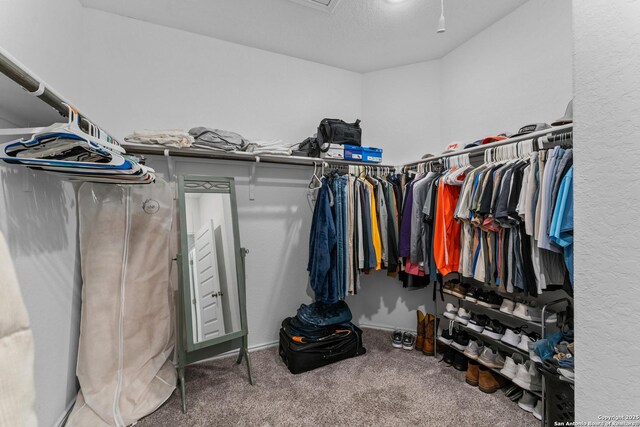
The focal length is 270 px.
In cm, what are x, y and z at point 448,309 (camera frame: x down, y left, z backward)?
(79, -106, -223)

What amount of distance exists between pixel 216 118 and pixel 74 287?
158cm

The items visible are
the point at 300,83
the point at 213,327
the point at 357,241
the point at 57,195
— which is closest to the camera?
the point at 57,195

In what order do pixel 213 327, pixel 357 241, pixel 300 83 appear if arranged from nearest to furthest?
pixel 213 327
pixel 357 241
pixel 300 83

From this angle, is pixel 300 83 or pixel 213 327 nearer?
pixel 213 327

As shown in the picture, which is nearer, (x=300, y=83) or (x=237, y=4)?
(x=237, y=4)

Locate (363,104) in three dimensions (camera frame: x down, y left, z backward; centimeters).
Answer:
(-121, -48, -300)

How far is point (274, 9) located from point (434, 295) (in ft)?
8.77

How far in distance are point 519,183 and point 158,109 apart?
2627 mm

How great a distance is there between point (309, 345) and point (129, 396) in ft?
3.87

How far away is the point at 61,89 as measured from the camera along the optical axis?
160 centimetres

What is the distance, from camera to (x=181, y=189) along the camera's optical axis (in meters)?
1.89

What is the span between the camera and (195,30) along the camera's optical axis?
224cm

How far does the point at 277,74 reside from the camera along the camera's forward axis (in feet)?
8.50

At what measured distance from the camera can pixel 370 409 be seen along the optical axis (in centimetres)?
171

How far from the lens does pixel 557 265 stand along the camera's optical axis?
151 cm

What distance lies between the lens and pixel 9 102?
101 centimetres

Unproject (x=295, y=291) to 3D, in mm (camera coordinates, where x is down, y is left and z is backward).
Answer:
(761, 239, -2629)

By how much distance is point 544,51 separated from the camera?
189cm

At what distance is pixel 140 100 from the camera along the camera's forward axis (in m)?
2.11

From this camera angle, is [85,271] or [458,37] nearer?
[85,271]

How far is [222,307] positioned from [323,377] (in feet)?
3.04

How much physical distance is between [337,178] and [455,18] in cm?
156
